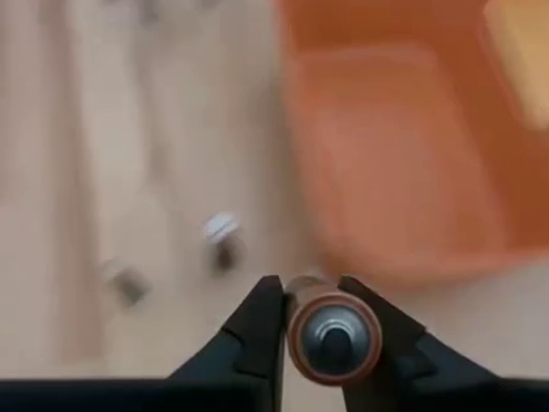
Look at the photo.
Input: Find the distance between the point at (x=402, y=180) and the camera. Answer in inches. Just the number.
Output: 10.9
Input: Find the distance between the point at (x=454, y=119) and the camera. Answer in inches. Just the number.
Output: 11.4
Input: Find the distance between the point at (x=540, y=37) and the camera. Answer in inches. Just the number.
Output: 13.5
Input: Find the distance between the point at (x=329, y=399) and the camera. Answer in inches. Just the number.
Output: 8.4
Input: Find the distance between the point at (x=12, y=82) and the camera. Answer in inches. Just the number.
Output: 11.2
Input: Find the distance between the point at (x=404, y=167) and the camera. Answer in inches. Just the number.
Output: 11.1
